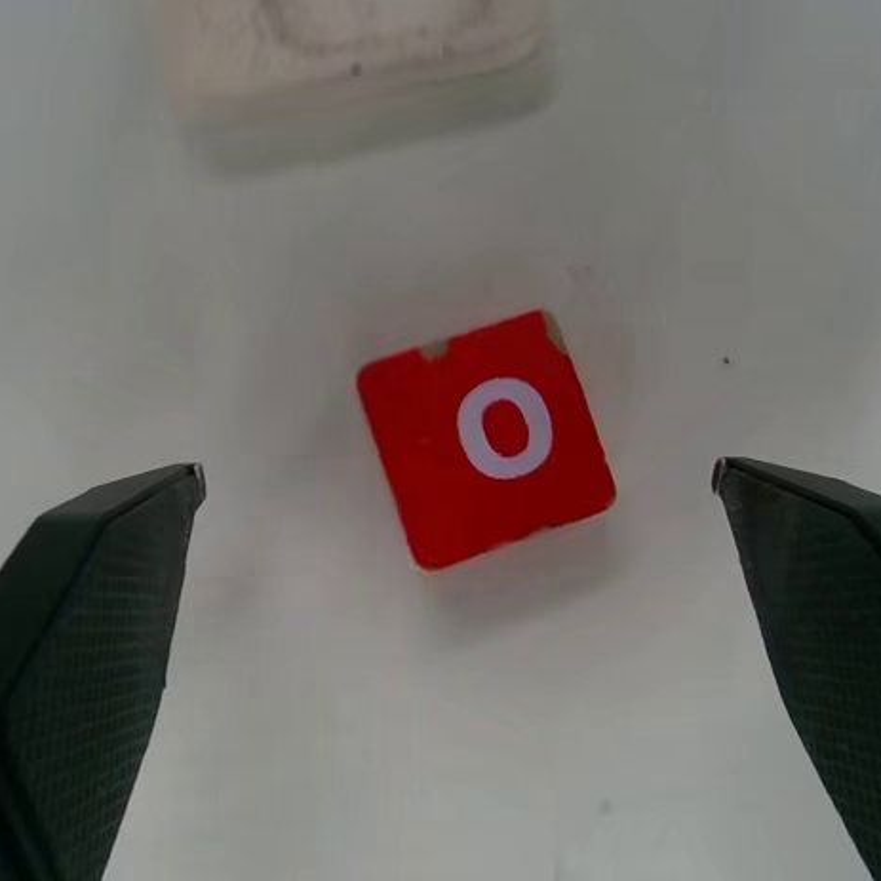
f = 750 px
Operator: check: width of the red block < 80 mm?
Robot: Yes
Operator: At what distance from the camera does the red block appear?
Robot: Approx. 111 mm
